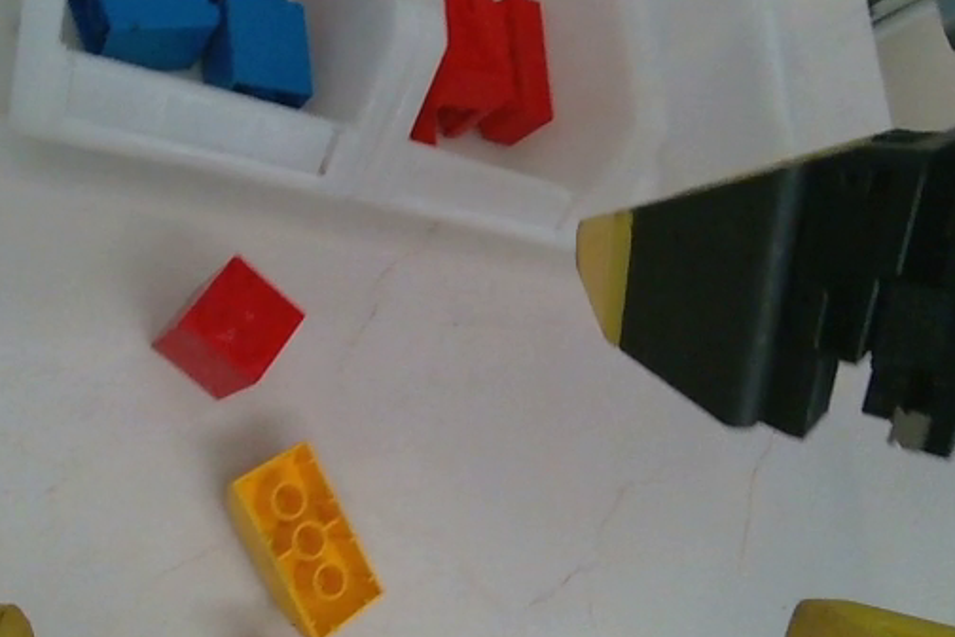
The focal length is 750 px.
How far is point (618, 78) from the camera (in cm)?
32.6
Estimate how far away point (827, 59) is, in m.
0.606
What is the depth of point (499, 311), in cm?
35.8
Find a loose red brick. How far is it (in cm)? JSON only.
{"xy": [228, 327], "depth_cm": 24.1}
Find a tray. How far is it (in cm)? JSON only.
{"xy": [177, 124], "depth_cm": 24.6}
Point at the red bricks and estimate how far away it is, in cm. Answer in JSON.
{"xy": [489, 71], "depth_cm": 33.3}
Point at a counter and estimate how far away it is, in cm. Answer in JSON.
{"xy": [18, 404], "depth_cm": 23.8}
